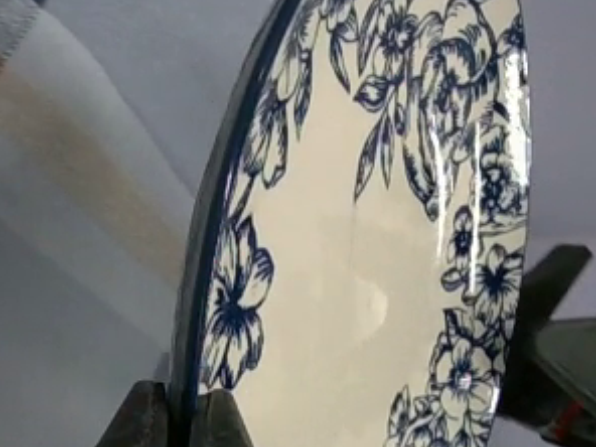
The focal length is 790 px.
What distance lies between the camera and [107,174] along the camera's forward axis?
0.34 meters

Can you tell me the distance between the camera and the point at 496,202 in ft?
0.95

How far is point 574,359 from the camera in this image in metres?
0.30

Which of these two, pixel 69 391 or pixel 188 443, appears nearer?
pixel 188 443

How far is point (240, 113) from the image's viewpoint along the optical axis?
0.14 metres

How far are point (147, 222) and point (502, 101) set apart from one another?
0.562 ft

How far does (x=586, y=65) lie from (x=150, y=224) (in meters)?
0.56

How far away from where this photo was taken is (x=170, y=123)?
387 mm

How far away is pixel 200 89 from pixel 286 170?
246mm

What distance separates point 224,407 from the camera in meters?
0.12

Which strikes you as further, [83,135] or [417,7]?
[83,135]

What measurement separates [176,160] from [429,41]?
187mm

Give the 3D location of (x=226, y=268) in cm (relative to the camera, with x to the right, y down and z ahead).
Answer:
(-1.5, 0.9, 15.9)

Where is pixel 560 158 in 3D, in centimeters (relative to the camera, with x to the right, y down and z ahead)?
(28.8, -7.0, 91.4)

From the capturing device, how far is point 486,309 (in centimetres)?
29.6

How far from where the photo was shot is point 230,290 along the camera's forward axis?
0.16 meters

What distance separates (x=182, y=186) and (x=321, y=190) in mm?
212

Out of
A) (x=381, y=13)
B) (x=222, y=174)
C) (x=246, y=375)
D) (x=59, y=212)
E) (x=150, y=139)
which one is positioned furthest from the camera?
(x=150, y=139)

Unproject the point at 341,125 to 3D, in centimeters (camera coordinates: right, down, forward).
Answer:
(1.0, -2.3, 19.7)

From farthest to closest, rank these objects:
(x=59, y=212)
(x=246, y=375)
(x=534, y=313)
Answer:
(x=534, y=313) > (x=59, y=212) > (x=246, y=375)

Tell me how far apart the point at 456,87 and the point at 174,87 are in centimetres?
17.8

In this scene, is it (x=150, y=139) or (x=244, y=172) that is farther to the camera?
(x=150, y=139)

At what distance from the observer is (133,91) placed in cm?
36.1
